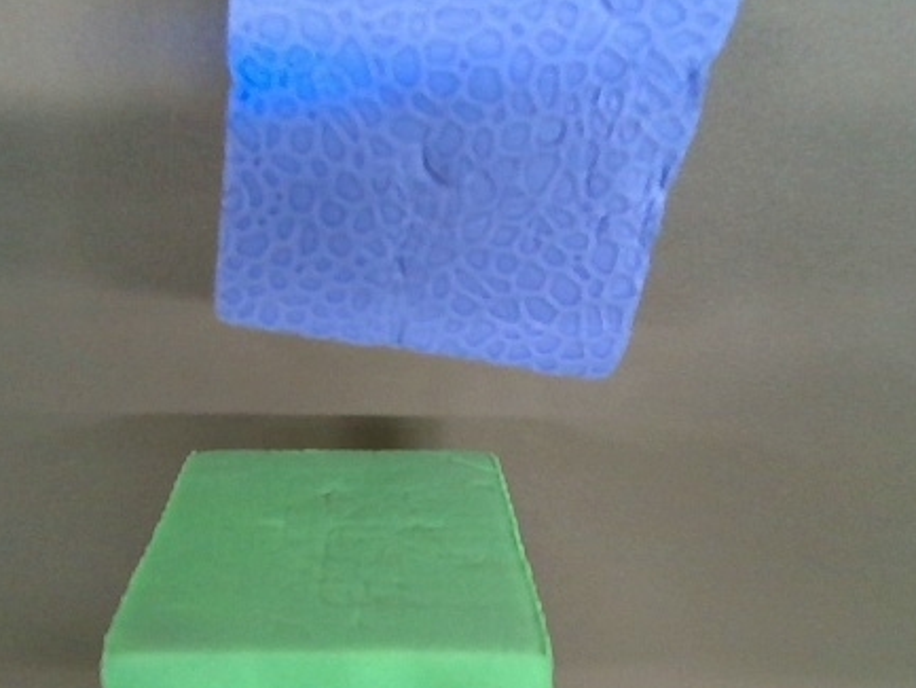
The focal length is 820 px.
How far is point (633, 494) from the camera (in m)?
0.20
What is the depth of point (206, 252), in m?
0.17
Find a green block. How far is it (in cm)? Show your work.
Position in the image: (328, 663)
Edge pixels: (104, 686), (551, 686)
Apparent size = 551 - 104 = 447 px
Actual size ≈ 5.6 cm
Distance = focal length * actual size / apparent size = 820 * 5.6 / 447 = 10.3 cm
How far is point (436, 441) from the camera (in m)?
0.19
